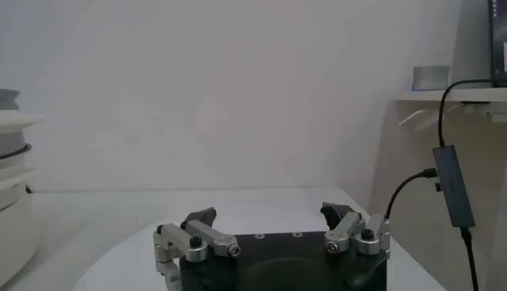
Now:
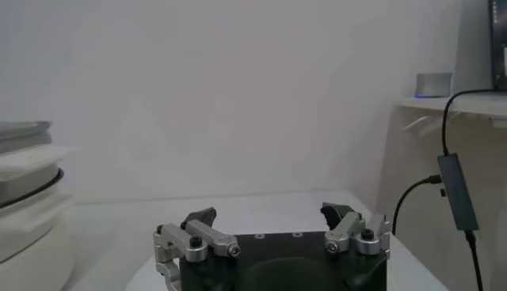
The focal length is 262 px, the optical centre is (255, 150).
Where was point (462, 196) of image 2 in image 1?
[457, 189]
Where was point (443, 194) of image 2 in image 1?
[438, 189]
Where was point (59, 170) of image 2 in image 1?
[26, 145]
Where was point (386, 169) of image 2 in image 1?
[380, 166]
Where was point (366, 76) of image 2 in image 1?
[362, 68]
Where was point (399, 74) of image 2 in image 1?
[396, 68]
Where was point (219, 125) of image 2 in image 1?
[208, 112]
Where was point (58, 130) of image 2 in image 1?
[39, 111]
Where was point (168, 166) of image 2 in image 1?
[154, 154]
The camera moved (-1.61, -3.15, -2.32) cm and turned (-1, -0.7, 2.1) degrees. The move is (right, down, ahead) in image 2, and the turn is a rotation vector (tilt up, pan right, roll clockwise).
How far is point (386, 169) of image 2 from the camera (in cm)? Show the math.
Match in image 1: (380, 166)
Lens distortion: small
Corrected for the turn = (380, 166) rotated by (1, 0.7, -2.1) degrees = (384, 157)
Parallax in y = 157 − 169 = -12 px
Pixels from centre = 157 − 150 = 7 px
Depth = (focal length × move down − pixels from centre × move ahead) ÷ parallax = (262 × (-3.15) − 7 × (-2.32)) ÷ (-12) = (-825.3 − (-16.24)) ÷ (-12) = -809.06 ÷ (-12) = 67.4 cm
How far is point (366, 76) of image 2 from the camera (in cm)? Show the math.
Match in image 1: (362, 68)
Lens distortion: small
Corrected for the turn = (362, 68) rotated by (1, 0.7, -2.1) degrees = (363, 59)
Parallax in y = 59 − 76 = -17 px
Pixels from centre = 59 − 150 = -91 px
Depth = (focal length × move down − pixels from centre × move ahead) ÷ parallax = (262 × (-3.15) − (-91) × (-2.32)) ÷ (-17) = (-825.3 − 211.12) ÷ (-17) = -1036.42 ÷ (-17) = 61.0 cm
